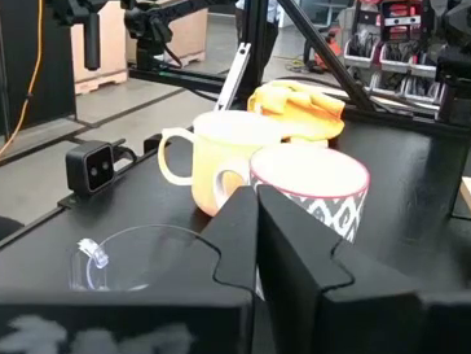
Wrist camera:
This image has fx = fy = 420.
* **L/R of the white patterned cup w.r.t. gripper:** Right
* **the white patterned cup ahead of fingertips along the tool axis:** 16.5 cm
